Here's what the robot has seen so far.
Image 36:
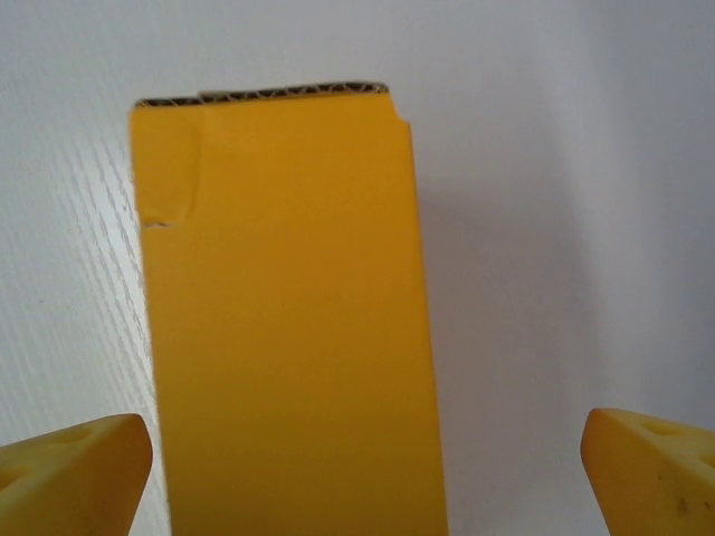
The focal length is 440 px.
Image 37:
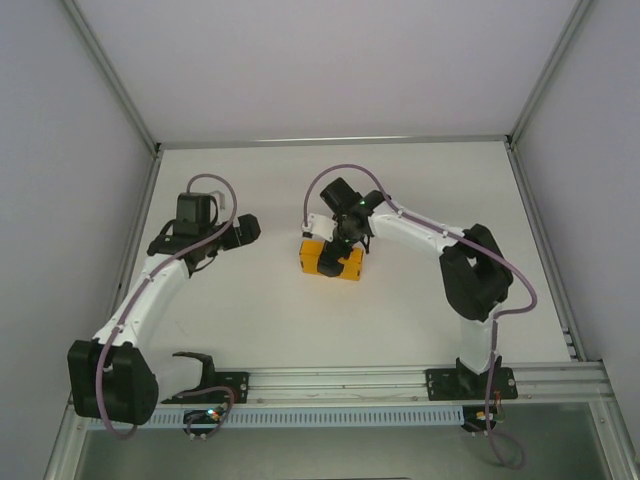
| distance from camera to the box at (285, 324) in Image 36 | 6.3 centimetres |
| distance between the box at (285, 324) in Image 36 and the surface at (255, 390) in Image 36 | 1.1 centimetres |
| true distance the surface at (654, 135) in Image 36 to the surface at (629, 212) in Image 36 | 2.9 centimetres |
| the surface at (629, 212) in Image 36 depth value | 15.9 centimetres |
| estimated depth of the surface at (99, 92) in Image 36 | 16.3 centimetres |
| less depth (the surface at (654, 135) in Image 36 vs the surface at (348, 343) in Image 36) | the surface at (348, 343) in Image 36 |
